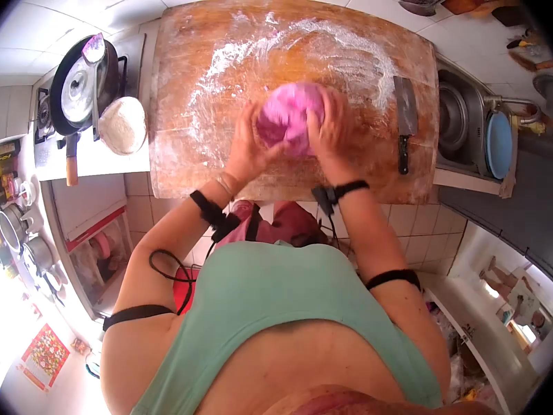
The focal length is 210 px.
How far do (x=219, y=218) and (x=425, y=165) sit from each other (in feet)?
2.033

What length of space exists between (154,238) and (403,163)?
63.3 centimetres

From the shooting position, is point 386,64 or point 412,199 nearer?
point 386,64

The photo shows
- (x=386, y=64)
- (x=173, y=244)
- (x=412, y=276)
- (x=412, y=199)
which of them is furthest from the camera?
(x=412, y=199)

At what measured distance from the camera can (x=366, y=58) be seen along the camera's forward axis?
43.2 cm

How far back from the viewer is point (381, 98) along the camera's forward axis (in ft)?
1.550

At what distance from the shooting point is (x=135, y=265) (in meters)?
0.273

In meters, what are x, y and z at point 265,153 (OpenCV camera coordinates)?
(-0.022, -0.105, 0.400)

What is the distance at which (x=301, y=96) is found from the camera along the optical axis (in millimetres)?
373

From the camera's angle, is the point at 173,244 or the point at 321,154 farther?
the point at 321,154

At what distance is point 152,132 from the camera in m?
0.467

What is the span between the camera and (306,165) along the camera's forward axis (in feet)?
1.739

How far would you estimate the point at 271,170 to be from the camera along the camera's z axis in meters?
0.524

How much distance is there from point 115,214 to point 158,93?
1.265 meters

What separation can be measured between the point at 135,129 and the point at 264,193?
1.336 feet

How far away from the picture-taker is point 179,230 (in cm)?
33.6

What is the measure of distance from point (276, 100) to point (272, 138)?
3.40 inches

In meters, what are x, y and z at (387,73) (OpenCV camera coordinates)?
(0.316, -0.373, 0.447)

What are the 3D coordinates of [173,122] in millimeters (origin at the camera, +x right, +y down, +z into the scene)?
(-267, -225, 477)

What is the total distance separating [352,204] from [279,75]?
0.349 m

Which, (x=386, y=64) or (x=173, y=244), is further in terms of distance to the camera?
(x=386, y=64)

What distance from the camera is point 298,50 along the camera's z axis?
0.424 meters

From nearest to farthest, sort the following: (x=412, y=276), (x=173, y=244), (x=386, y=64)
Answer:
(x=412, y=276)
(x=173, y=244)
(x=386, y=64)
